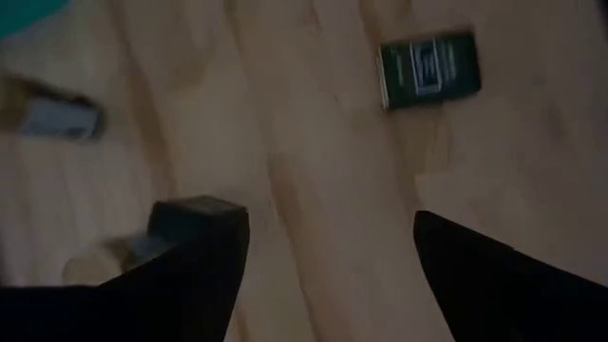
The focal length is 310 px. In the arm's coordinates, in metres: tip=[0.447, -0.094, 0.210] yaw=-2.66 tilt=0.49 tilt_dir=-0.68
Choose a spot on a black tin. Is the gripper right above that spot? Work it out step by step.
Black tin: at (429, 70)
Going straight down, the gripper lands at: (359, 211)
Error right in the image ≈ 0.066 m
Error up in the image ≈ 0.124 m
Image right, in the arm's axes = (cos(yaw), sin(yaw)) = (cos(-2.66), sin(-2.66)) = (-0.886, -0.463)
Image up, in the arm's axes = (-sin(yaw), cos(yaw)) = (0.463, -0.886)
Move = error right × image right + error up × image up = 0.066 × (-0.886, -0.463) + 0.124 × (0.463, -0.886) = (-0.001, -0.140) m
Target = tip + move = (0.447, -0.094) + (-0.001, -0.140) = (0.446, -0.234) m
Distance to move = √((-0.001)² + (-0.140)²) = 0.140 m
Lined up (within 0.02 m)? 0.140 ≥ 0.02, so no
